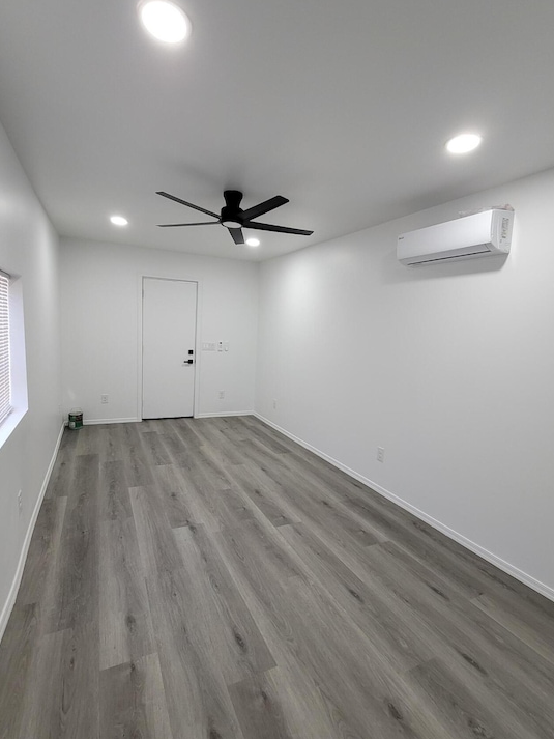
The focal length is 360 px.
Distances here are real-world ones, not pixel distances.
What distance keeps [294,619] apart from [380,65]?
8.33ft

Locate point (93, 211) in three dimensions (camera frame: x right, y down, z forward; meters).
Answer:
(-1.77, -1.51, 3.43)

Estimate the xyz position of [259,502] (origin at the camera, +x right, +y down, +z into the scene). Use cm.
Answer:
(-16, 116, 308)

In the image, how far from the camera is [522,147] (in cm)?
194

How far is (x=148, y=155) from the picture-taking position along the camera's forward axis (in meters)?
2.20

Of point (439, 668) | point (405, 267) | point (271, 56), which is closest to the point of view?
point (271, 56)

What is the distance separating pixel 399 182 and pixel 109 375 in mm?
4354

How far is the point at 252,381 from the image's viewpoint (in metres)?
6.06

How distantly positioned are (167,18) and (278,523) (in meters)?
2.86

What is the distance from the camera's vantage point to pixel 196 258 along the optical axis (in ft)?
17.4

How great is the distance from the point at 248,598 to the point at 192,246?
13.4ft

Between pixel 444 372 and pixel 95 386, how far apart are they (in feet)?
14.6

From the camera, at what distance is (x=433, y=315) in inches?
114

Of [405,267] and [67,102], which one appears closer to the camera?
[67,102]

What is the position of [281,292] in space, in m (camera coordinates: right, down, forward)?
(0.05, -1.10, 5.17)

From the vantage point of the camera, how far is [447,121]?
1728 mm

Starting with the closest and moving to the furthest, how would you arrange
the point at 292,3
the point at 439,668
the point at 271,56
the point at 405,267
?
the point at 292,3 → the point at 271,56 → the point at 439,668 → the point at 405,267

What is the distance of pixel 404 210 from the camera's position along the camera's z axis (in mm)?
3032

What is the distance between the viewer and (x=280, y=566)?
2274 millimetres

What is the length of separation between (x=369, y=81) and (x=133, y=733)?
267cm

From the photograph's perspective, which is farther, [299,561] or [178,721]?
[299,561]

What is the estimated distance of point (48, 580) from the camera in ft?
6.61

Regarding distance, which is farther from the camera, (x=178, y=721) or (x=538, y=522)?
(x=538, y=522)
